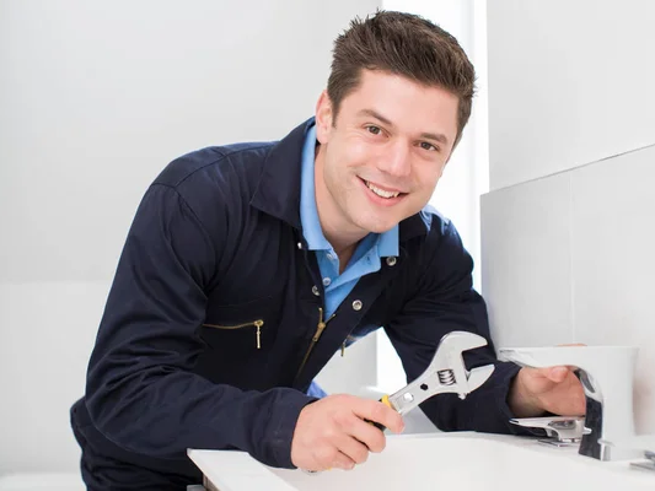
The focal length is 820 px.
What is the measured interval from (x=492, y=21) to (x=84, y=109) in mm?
1054

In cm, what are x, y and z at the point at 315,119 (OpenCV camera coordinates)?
(-2, -20, 127)

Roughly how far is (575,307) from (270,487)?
1.72 feet

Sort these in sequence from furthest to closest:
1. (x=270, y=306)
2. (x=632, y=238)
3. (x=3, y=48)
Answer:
(x=3, y=48) > (x=270, y=306) > (x=632, y=238)

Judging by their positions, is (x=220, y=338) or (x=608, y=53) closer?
(x=608, y=53)

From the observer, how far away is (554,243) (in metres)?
1.10

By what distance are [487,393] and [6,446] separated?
1296 millimetres

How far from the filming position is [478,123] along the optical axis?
1.87 metres

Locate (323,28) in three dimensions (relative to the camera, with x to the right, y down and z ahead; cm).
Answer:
(-1, -56, 209)

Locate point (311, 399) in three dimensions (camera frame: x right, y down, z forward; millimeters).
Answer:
(-17, 165, 871)

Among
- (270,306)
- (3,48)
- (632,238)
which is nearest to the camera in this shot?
(632,238)

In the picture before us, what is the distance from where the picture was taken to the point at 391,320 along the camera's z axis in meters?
1.36

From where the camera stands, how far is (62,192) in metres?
1.94

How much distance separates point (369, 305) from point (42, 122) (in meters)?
1.09

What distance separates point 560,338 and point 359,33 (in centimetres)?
50

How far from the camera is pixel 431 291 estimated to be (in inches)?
51.7

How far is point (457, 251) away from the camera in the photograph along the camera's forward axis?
1304mm

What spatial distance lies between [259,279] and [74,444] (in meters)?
1.06

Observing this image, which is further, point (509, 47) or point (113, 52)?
point (113, 52)

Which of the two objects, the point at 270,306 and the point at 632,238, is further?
the point at 270,306

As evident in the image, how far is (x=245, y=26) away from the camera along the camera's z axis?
2.05 metres

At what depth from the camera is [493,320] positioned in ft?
4.17

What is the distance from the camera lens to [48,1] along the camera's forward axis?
76.7 inches
